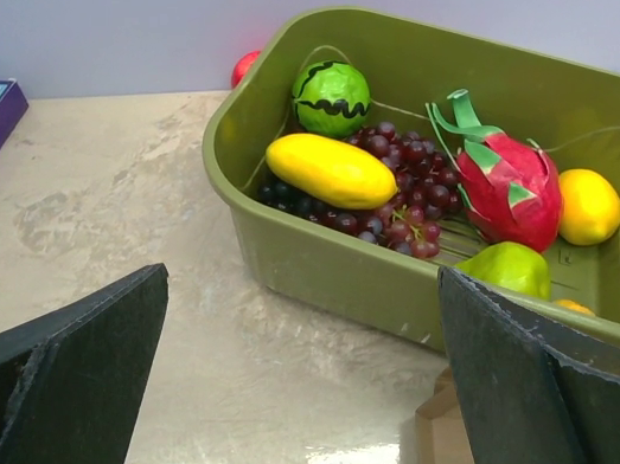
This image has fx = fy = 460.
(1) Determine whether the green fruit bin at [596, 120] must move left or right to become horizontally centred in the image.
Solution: Left
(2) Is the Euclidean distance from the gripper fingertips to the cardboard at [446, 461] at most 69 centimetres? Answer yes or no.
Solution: Yes
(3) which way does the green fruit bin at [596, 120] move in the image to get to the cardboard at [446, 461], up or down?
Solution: Down
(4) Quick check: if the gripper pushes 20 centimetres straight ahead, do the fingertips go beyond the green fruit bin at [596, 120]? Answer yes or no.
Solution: No
